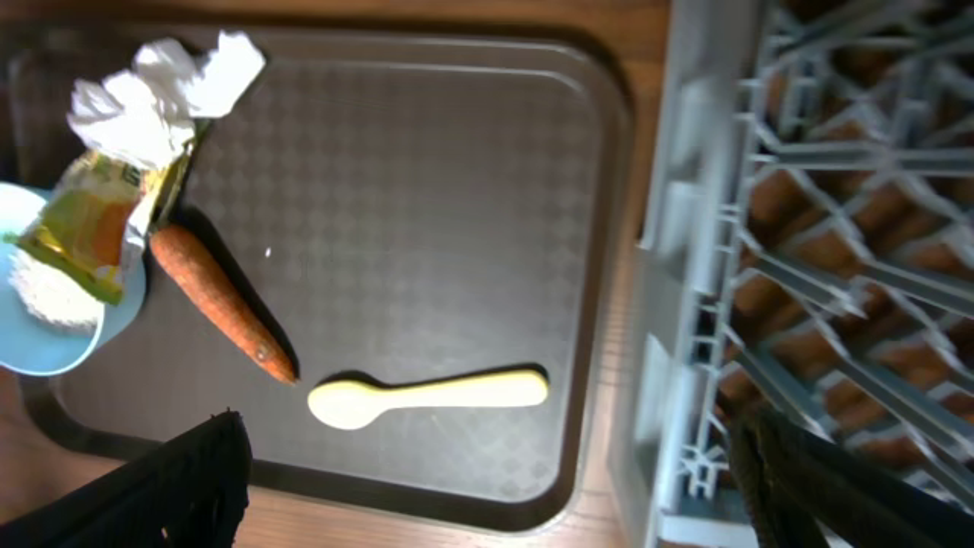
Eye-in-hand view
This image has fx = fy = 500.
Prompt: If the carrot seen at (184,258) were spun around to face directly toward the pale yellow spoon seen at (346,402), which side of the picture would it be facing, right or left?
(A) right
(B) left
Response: (A)

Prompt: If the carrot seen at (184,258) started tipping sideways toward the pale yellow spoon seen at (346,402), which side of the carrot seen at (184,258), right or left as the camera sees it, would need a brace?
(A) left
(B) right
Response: (B)

